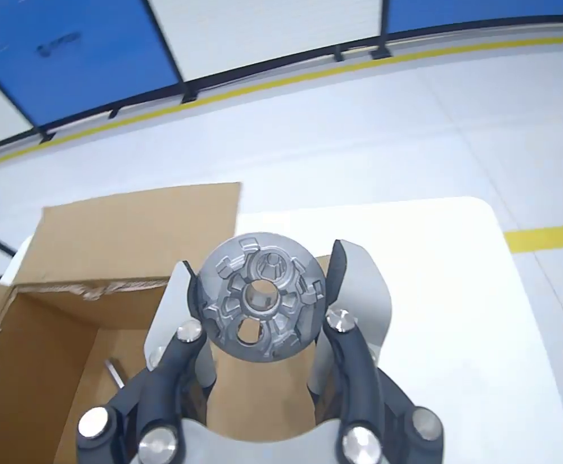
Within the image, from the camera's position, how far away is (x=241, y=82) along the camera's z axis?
7.125ft

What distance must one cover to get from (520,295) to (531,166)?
1213 millimetres

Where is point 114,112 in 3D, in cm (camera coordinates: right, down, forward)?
(-144.6, -104.3, 232.9)

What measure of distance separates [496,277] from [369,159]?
3.781 feet

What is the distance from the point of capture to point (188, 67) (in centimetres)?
210.3

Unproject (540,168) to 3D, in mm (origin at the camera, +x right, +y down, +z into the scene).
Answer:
(1139, -282, 1158)

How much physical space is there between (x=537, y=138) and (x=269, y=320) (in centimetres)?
175.0

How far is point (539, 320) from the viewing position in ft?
2.568

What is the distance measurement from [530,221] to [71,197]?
243.7cm

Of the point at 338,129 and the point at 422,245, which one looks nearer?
the point at 422,245

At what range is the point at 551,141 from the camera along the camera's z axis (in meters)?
1.229

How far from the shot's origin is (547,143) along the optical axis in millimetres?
1228

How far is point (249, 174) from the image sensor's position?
1.527 meters

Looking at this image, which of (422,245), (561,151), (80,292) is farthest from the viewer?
(561,151)

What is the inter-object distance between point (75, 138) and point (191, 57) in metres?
1.176

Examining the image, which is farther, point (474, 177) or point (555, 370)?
point (474, 177)

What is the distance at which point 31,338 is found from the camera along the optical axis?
338 mm

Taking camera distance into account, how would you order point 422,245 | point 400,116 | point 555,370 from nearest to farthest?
point 422,245
point 555,370
point 400,116

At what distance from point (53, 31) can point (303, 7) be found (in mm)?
1744

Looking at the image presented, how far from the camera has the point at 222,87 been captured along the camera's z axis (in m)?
2.193

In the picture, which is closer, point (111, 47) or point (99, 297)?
point (99, 297)

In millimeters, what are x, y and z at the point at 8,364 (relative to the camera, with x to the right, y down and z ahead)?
(-335, 162, 307)

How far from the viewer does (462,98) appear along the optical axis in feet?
5.047
